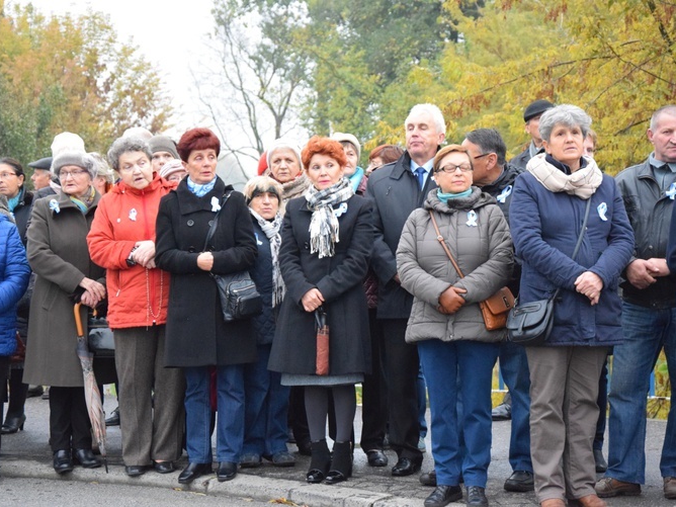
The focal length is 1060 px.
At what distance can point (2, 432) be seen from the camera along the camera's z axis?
30.6 ft

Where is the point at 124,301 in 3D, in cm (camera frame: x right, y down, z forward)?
(-147, 33, 732)

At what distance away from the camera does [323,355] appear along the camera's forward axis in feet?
22.2

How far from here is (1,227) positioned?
25.3 feet

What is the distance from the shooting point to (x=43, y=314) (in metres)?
7.66

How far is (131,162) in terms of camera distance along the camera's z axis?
7470 millimetres

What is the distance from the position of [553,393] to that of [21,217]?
5.39 metres

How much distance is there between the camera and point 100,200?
754 centimetres

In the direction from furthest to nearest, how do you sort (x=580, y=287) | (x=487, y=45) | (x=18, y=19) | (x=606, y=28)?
(x=18, y=19)
(x=487, y=45)
(x=606, y=28)
(x=580, y=287)

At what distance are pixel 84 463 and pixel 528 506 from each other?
334cm

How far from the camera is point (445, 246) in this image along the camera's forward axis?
6353mm

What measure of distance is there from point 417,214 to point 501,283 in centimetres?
69

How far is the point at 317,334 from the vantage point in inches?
269

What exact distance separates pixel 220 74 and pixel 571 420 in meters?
36.0

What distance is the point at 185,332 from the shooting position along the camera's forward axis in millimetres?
7084

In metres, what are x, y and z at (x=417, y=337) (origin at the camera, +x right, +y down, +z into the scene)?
(0.47, 0.50, 6.35)

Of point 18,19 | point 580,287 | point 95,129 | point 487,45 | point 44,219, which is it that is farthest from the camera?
point 18,19

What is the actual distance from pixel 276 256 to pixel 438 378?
175 cm

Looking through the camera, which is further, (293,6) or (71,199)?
(293,6)

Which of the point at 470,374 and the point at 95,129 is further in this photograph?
the point at 95,129

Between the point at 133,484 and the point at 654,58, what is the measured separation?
7497 millimetres

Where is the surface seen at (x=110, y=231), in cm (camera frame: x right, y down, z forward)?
(-159, -16, 742)

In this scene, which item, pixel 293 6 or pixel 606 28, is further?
pixel 293 6
